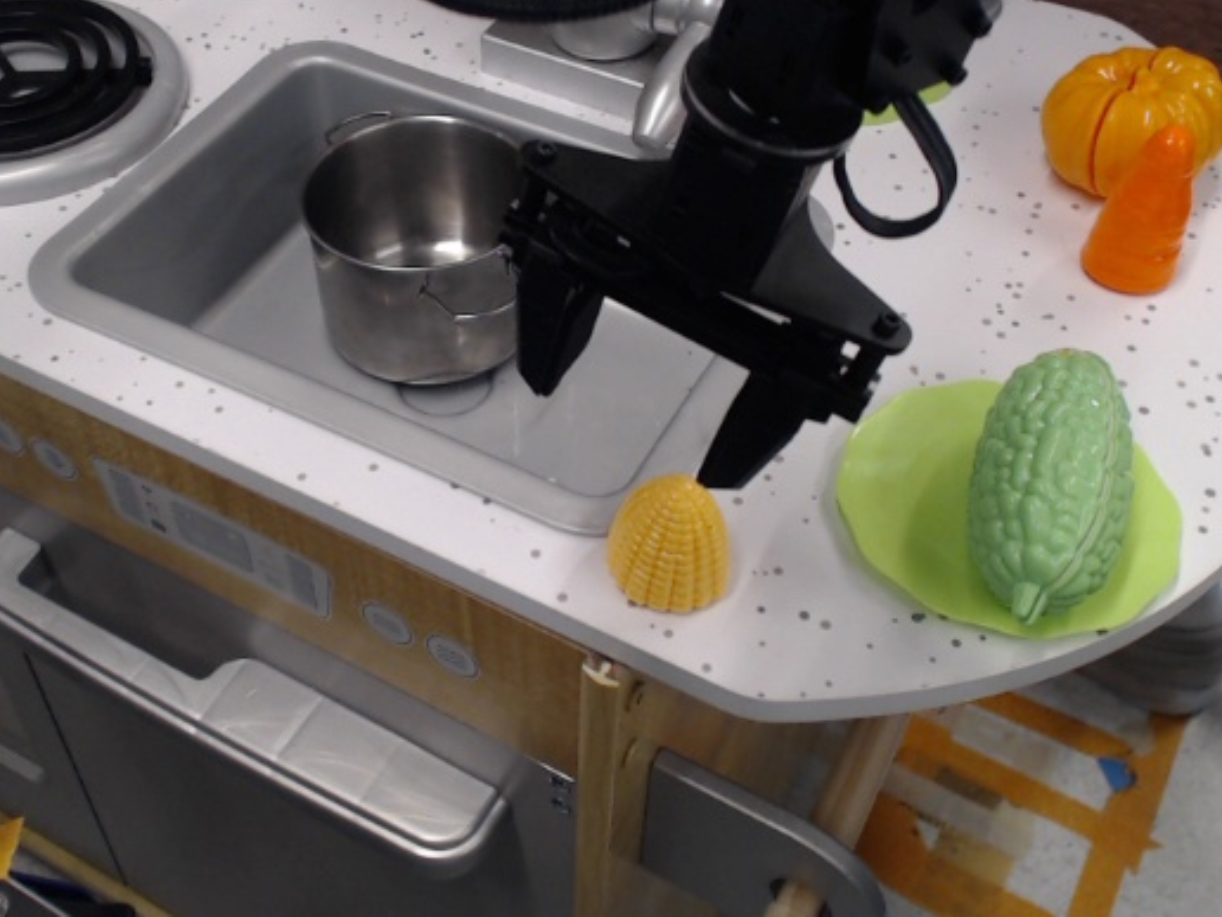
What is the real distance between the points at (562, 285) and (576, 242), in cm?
1.1
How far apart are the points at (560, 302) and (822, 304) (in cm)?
6.5
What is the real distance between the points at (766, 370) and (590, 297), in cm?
6.0
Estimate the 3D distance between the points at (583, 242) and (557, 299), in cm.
1.6
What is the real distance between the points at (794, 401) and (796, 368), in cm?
0.8
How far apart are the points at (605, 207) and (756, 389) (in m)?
0.06
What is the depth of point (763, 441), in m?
0.35
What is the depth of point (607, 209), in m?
0.34
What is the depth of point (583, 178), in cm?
34.7
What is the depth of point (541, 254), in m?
0.35
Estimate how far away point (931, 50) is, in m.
0.29
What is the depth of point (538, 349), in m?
0.37
